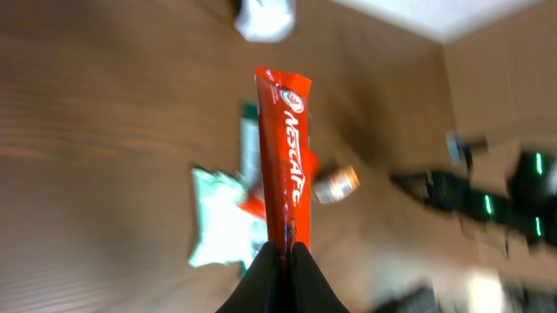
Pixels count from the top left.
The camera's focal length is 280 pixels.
distance the packet at [285, 149] to point [128, 220] - 35.1 cm
range point [474, 80] to point [441, 84] - 10.7 cm
camera range to the packet at [285, 149] - 9.3 cm
